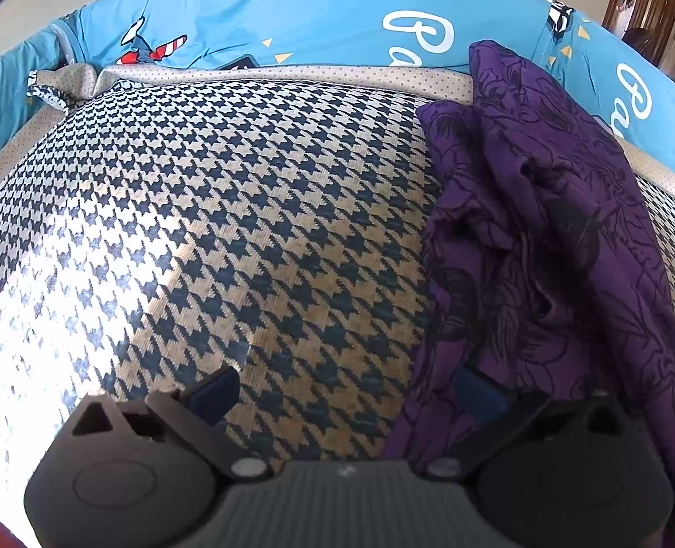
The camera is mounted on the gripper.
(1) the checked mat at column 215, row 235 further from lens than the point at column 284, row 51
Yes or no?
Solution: No.
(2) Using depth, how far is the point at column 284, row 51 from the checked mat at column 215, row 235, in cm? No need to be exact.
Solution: The distance is about 27 cm.
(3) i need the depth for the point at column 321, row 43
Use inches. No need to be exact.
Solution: Somewhere near 13 in.
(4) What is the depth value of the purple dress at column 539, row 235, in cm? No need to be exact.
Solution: Looks like 19 cm.
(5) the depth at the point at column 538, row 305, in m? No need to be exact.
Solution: Close to 0.19 m.
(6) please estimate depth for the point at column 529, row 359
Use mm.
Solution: I'd estimate 167 mm.
